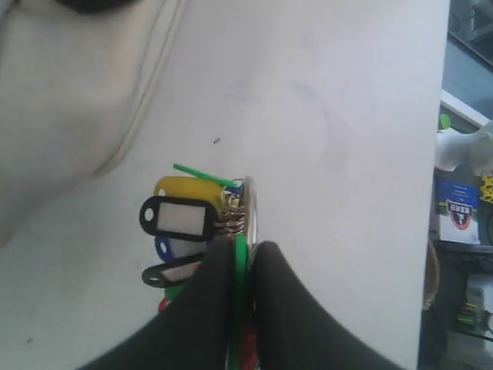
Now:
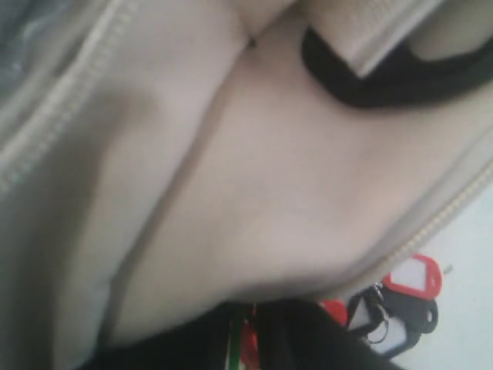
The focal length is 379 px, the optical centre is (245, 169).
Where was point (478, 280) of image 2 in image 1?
[237, 150]
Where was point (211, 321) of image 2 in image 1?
on the gripper
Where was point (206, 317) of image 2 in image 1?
on the gripper
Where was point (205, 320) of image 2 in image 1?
on the gripper
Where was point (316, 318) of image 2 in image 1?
on the gripper
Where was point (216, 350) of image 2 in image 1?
on the gripper
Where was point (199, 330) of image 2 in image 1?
on the gripper
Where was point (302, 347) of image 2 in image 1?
on the gripper
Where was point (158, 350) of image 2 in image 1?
on the gripper
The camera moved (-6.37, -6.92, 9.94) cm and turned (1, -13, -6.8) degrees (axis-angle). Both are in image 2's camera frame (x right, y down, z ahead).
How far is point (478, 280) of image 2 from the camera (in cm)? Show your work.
Match in image 1: (237, 150)
Lens distortion: small
With the camera's turn undone = (237, 150) rotated by (-1, 13, 6.8) degrees = (326, 161)
Shift in x = 326 − 478 = -152 px
Pixels from centre = 326 − 245 = 81 px
Depth = (focal length × move right − pixels from centre × move ahead) ÷ shift = (379 × (-6.37) − 81 × 9.94) ÷ (-152) = (-2414.23 − 805.14) ÷ (-152) = -3219.37 ÷ (-152) = 21.2 cm
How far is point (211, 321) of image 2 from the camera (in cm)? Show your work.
Match in image 1: it moves with the camera, so can't triangulate
Depth ≈ 7.3 cm
